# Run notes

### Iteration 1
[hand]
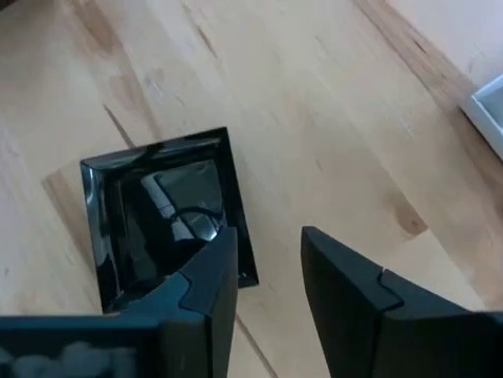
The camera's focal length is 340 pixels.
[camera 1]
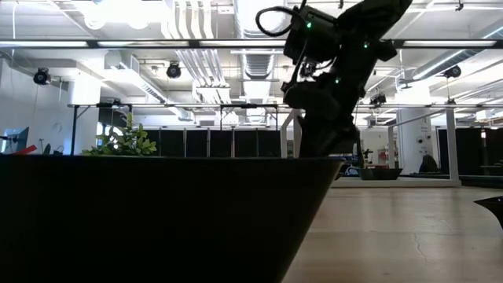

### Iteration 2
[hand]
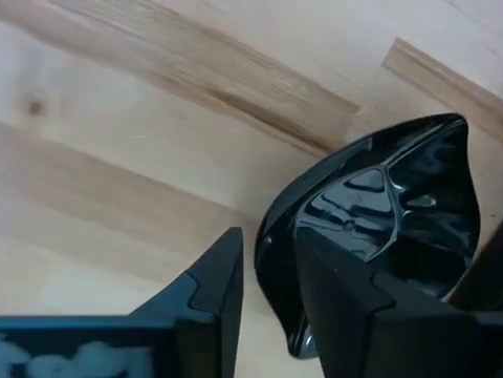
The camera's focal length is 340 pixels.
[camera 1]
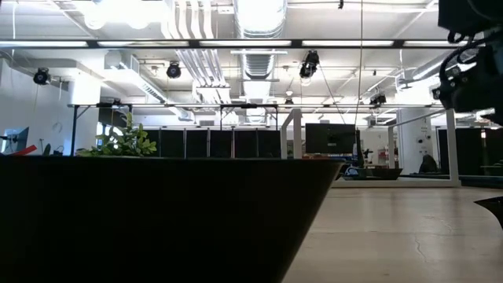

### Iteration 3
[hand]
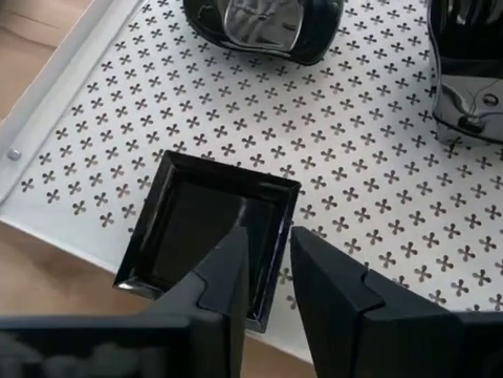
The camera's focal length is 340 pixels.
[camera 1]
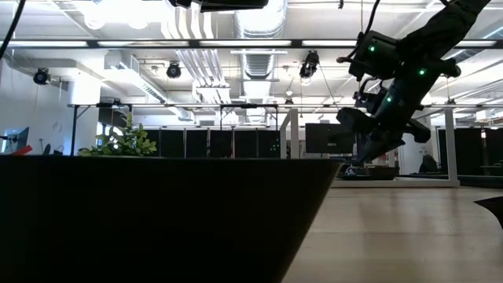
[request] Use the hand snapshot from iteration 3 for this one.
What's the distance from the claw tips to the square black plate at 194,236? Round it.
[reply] ~5 centimetres
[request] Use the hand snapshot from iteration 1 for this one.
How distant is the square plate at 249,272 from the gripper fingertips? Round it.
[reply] ~3 centimetres
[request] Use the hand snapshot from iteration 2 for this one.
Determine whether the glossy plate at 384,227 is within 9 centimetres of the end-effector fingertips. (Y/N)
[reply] Y
